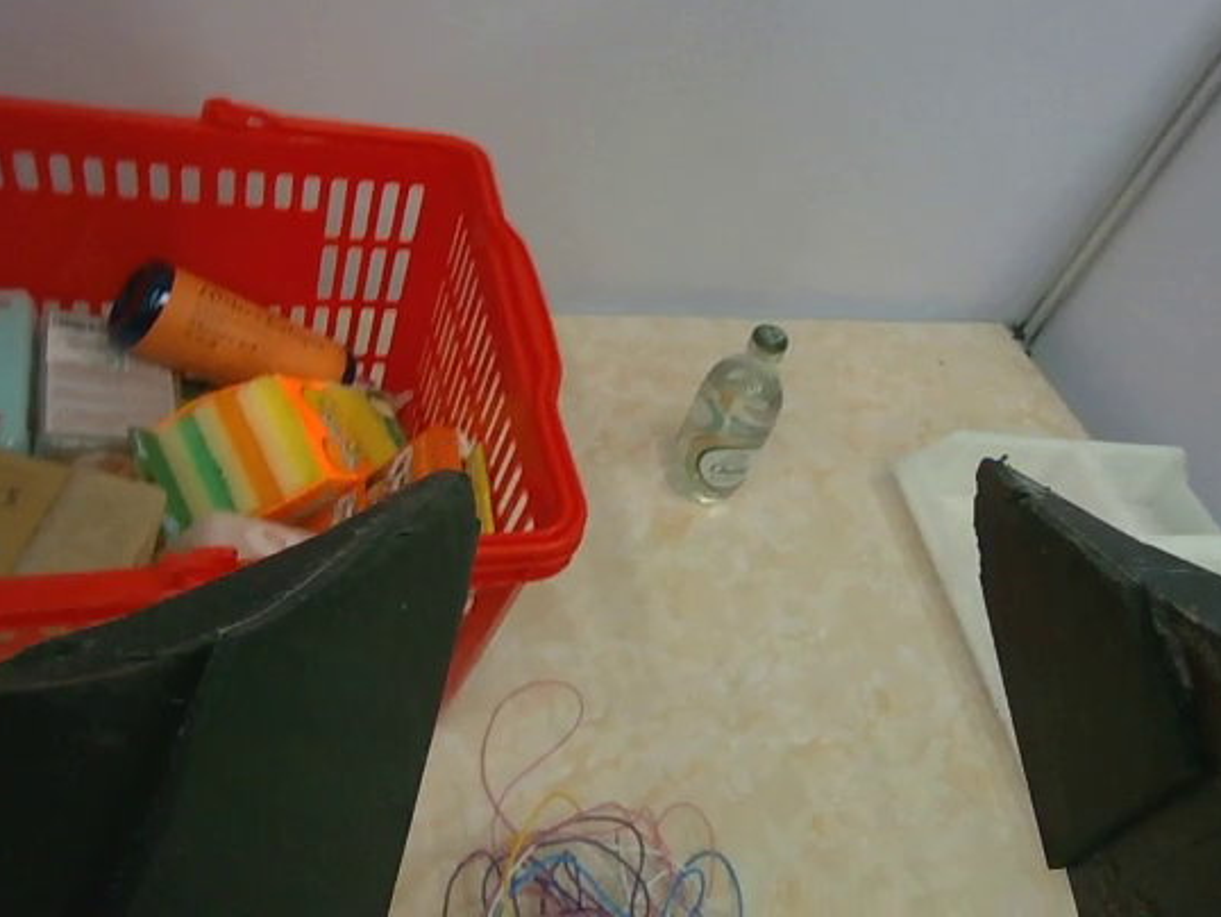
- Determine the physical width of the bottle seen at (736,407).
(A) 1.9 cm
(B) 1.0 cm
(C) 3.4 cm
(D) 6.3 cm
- D
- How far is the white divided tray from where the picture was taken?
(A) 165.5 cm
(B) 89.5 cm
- B
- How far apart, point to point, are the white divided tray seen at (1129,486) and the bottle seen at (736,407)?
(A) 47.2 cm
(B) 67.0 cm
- A
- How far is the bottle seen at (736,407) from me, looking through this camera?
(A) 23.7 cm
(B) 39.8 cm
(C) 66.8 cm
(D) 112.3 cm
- C
